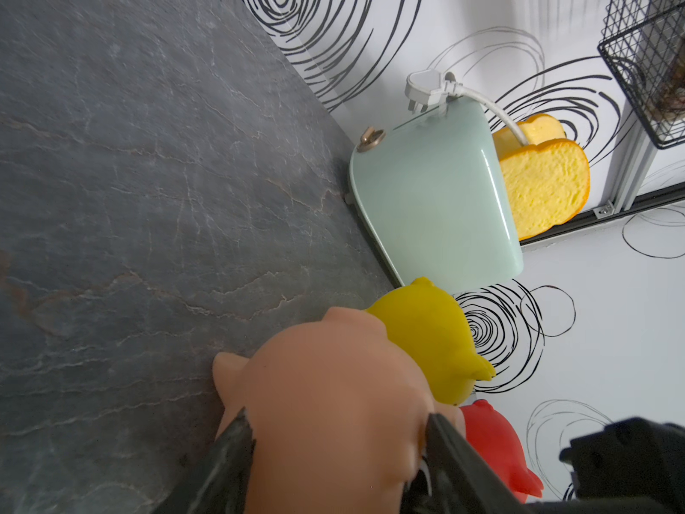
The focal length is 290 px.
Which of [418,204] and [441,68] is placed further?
[441,68]

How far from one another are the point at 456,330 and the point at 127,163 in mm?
254

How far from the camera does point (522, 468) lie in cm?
33.8

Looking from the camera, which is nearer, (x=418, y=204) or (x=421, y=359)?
(x=421, y=359)

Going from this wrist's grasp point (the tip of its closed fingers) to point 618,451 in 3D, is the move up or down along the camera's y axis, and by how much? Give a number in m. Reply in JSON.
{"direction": "down", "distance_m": 0.020}

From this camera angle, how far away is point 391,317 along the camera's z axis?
0.26m

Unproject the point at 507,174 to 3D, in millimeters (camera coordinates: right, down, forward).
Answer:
(181, -85, 321)

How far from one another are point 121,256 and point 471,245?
0.33m

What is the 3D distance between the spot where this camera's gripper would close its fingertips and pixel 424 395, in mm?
32

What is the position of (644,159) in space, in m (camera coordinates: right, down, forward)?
(0.559, -0.168, 0.545)

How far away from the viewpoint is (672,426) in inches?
4.57

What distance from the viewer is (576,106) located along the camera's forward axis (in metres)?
0.48

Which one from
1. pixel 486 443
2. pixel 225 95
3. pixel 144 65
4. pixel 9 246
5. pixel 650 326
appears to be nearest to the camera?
pixel 9 246

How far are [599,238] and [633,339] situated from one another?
0.23 m

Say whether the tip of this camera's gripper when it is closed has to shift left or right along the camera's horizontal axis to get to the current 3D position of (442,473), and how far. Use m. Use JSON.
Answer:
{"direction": "right", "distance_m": 0.029}

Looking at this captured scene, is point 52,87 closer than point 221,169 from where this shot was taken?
Yes

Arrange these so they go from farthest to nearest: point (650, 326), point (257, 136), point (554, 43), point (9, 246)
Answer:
point (650, 326) > point (554, 43) > point (257, 136) > point (9, 246)

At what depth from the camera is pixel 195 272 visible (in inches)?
6.23

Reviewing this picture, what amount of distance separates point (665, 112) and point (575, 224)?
0.57 m

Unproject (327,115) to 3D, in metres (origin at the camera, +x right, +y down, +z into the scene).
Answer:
(-0.021, -0.177, 0.387)

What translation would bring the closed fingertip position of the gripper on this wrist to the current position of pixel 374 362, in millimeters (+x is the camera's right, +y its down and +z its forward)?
(14, -14, 12)

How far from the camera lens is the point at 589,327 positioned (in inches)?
27.23

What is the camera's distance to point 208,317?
0.518ft

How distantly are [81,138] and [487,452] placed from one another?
1.478 ft

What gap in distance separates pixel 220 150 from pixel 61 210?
10.3 centimetres

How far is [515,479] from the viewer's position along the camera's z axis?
32.7 cm

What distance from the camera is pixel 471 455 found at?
0.237ft
